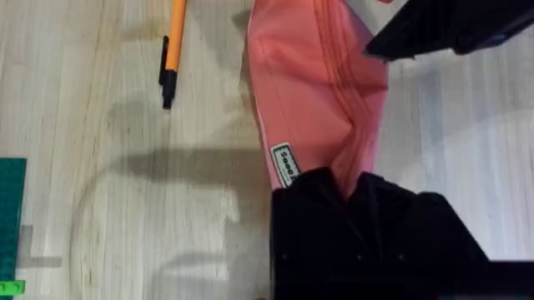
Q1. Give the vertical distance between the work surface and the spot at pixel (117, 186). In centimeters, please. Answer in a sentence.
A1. Its height is 0.0 cm.

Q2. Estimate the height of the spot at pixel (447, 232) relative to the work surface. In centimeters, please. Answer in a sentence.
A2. Its height is 17.8 cm.

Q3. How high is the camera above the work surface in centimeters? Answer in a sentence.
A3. The camera is at 26.1 cm.

